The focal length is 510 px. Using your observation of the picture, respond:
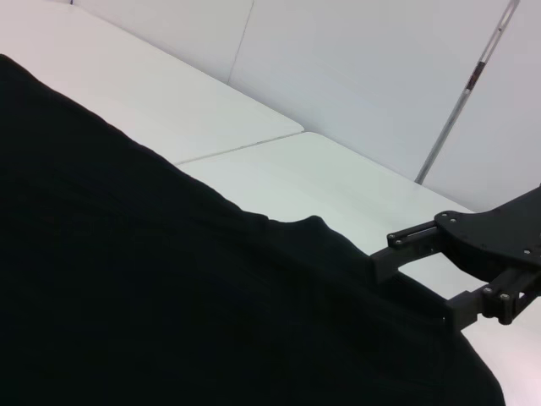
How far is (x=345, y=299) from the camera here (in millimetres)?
429

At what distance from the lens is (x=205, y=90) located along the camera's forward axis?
0.865 metres

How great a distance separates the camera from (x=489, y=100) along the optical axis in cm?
76.4

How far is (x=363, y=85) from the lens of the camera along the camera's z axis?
2.773ft

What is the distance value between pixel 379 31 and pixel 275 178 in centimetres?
33.6

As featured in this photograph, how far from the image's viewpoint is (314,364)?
0.353 meters

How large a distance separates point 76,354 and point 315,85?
0.684 m

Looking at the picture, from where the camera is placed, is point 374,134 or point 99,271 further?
point 374,134

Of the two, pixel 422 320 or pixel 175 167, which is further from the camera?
pixel 175 167

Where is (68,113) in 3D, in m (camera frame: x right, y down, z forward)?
(-0.216, -0.102, 0.569)

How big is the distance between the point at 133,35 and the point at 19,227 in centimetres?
72.3

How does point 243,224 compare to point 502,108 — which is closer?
point 243,224

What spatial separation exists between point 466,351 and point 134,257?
277 mm

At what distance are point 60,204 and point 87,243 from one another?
0.054 meters

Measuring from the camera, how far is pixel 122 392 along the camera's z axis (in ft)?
0.929

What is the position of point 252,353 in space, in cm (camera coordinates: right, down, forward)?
(-0.8, 9.8, 34.3)

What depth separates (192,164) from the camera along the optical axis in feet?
1.927

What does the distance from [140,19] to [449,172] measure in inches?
25.25

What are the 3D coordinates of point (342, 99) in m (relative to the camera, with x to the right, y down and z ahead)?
(0.131, -0.180, 0.867)

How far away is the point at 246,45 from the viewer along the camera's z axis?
0.922 metres

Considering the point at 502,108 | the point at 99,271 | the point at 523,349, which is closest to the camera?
the point at 99,271

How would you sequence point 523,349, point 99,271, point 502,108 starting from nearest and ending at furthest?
point 99,271, point 523,349, point 502,108

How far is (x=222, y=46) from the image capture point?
3.096 ft
